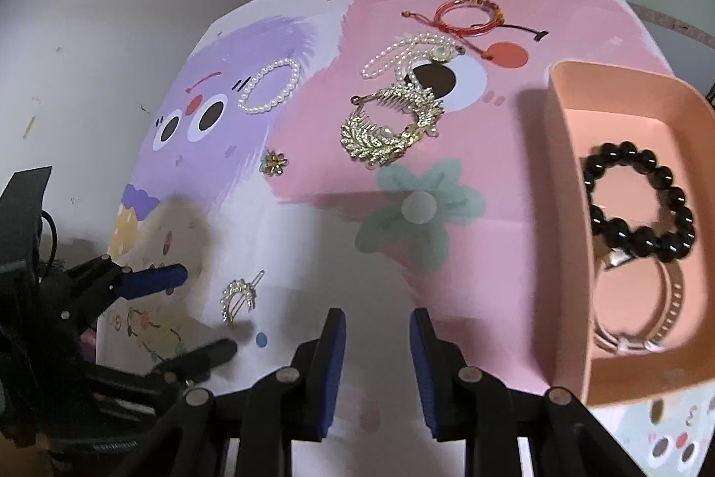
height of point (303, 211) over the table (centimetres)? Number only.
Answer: 0.0
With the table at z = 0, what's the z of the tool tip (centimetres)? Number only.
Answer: 3.9
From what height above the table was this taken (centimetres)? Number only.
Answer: 16.7
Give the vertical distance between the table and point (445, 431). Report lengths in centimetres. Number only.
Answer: 9.0
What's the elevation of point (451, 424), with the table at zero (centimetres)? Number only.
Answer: 9.0
